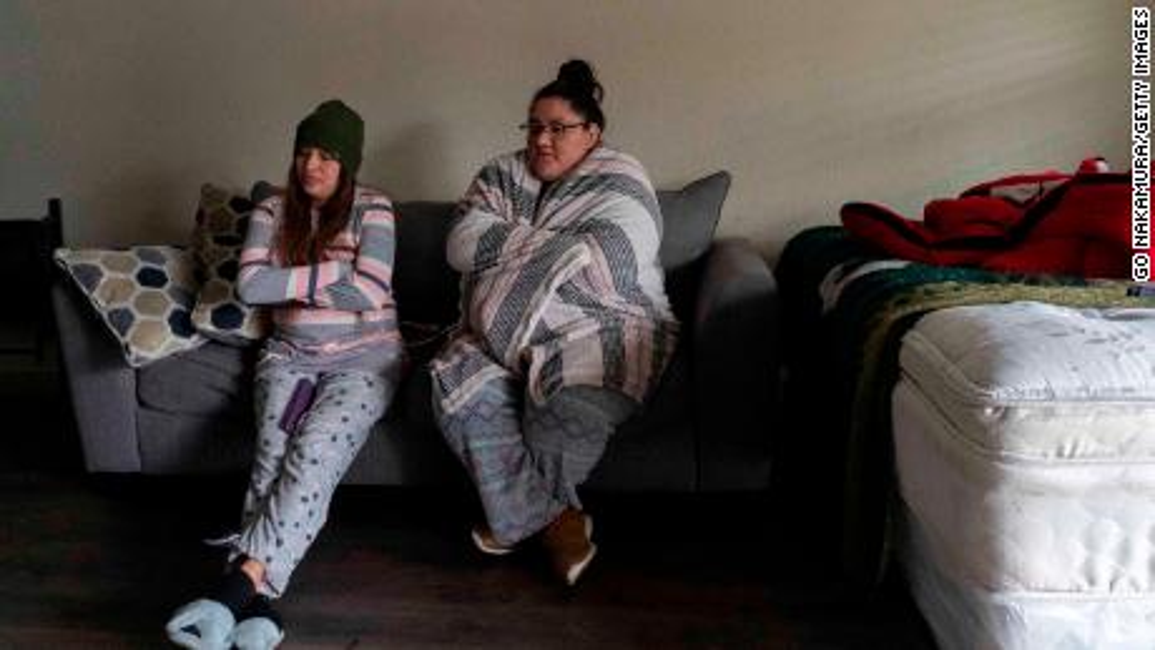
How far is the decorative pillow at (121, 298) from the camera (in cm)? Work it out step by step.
Endpoints: (54, 260), (191, 260)
Real span ≈ 30.5 cm
Apparent span = 191 − 54 = 137 px
Focal length ≈ 920 px
Depth = focal length × real span / apparent span = 920 × 30.5 / 137 = 204.8 cm
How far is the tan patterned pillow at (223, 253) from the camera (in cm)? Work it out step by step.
Endpoints: (254, 183), (243, 345)
Real span ≈ 38.5 cm
Apparent span = √((254 − 243)² + (345 − 183)²) = 162 px
Depth = focal length × real span / apparent span = 920 × 38.5 / 162 = 218.6 cm
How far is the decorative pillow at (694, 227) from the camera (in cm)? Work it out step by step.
Endpoints: (727, 171), (666, 271)
Real span ≈ 29.3 cm
Apparent span = √((727 − 666)² + (271 − 171)²) = 117 px
Depth = focal length × real span / apparent span = 920 × 29.3 / 117 = 230.4 cm
